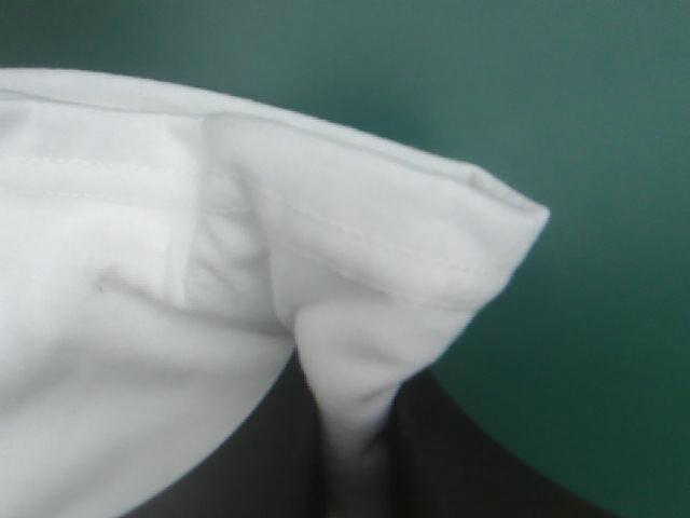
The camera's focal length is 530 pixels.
Tell me: the spot at pixel <539, 484> or the spot at pixel <63, 296>, which is nearer the camera?
The spot at pixel <539, 484> is the nearer one.
what's the real distance the spot at pixel <539, 484> to the spot at pixel <63, 296>
Roughly is fine.
Looks like 12 centimeters.
What's the depth to the spot at pixel <276, 467>? Roughly is fine.
About 7 centimeters.
How far into the scene is the spot at pixel <177, 81>, counting from the camera? Roughly is fine.
Approximately 15 centimeters.
Quick check: how far is the spot at pixel <672, 220> from the spot at pixel <593, 168>? Roughly is fine.
About 3 centimeters, straight-line.
Could you check which is nearer to the camera, the spot at pixel <391, 345> or the spot at pixel <593, 168>?
The spot at pixel <391, 345> is the nearer one.
